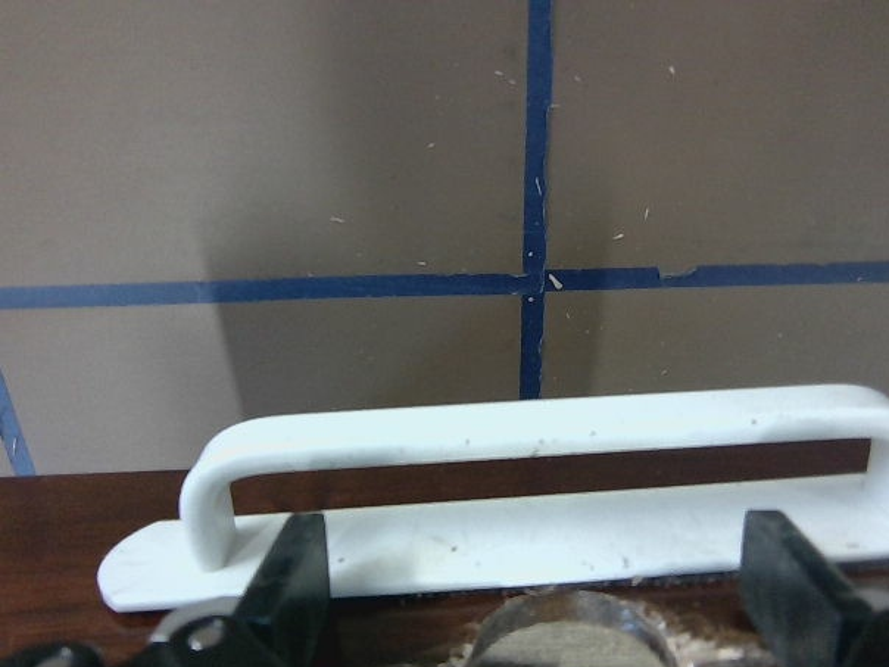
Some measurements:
Depth estimate for the white handle near (545, 426), please. [centimetres]
14.9 centimetres
The tape crossing near (533, 280): nearer than 20 centimetres to the end effector's fingertips? Write 1 for yes and 0 for no.
1
Is the white handle near (545, 426) left or right of the gripper, and by how much? [centimetres]
right: 0.2 centimetres
